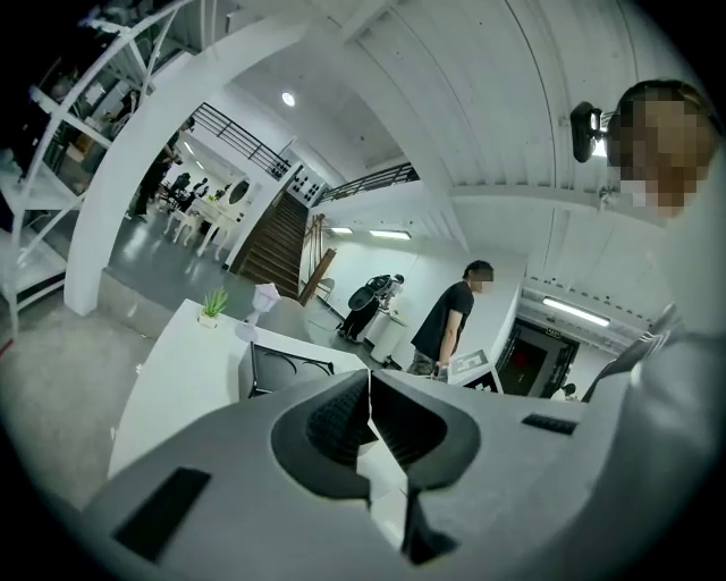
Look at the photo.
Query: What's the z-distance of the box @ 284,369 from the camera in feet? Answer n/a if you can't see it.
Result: About 1.1 ft from the camera.
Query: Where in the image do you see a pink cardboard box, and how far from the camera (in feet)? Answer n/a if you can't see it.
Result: n/a
